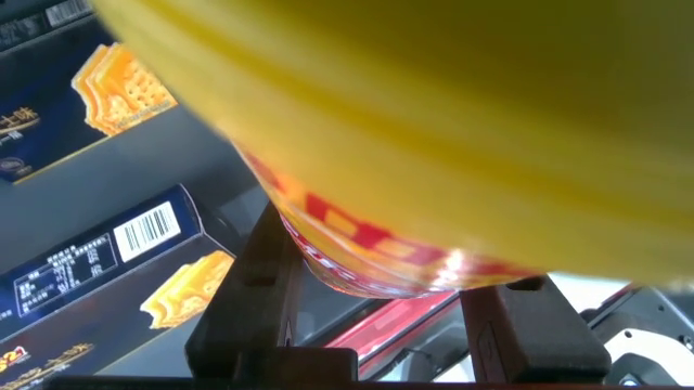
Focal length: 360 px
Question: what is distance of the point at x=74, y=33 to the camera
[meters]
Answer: 0.24 m

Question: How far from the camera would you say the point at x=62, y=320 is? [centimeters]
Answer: 17 cm

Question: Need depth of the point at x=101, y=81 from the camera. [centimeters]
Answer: 27 cm

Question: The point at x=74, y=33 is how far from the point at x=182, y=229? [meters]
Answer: 0.18 m

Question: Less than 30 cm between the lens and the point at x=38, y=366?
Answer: Yes

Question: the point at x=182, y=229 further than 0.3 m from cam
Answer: No

